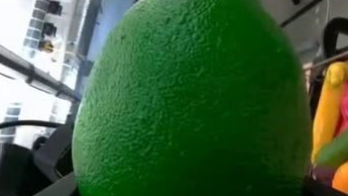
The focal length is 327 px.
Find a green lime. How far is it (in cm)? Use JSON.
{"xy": [193, 126], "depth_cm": 7.1}
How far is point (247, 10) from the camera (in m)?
0.075
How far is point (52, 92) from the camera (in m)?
3.960
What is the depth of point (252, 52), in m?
0.071
